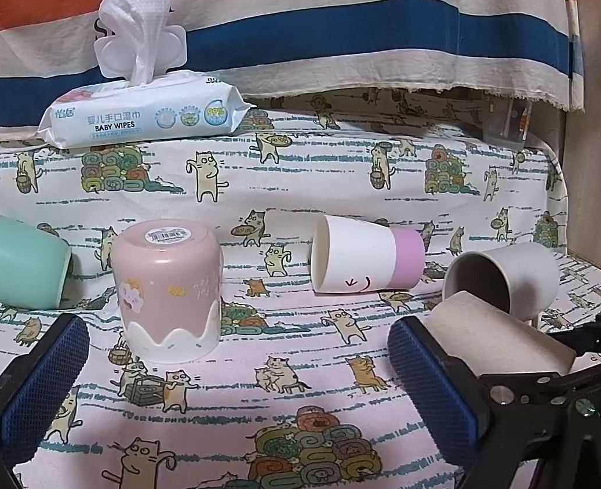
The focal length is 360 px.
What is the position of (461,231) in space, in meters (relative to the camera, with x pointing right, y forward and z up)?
(0.240, 0.490, 0.015)

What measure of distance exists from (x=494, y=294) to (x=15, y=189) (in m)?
0.519

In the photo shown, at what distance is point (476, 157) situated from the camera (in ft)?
1.458

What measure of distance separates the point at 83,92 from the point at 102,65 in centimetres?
4.5

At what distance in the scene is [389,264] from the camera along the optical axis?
344 millimetres

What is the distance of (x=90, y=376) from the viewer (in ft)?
0.709

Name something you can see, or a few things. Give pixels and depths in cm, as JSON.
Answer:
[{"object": "pink cup", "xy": [171, 293], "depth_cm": 22.8}, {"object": "baby wipes pack", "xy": [145, 113], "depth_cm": 30.0}, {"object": "mint cup", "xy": [24, 264], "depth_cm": 26.1}]

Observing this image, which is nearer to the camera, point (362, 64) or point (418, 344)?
point (418, 344)

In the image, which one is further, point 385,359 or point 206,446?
point 385,359

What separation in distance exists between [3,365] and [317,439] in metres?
0.245

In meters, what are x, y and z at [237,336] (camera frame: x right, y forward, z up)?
(-0.051, 0.291, -0.078)

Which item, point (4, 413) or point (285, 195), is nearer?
point (4, 413)

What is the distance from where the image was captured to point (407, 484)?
6.47 inches

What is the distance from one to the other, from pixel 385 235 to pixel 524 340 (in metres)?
0.191

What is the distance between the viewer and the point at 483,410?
68 mm

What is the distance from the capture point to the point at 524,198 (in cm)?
50.5

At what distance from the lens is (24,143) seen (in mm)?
295

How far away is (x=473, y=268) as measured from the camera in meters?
0.314
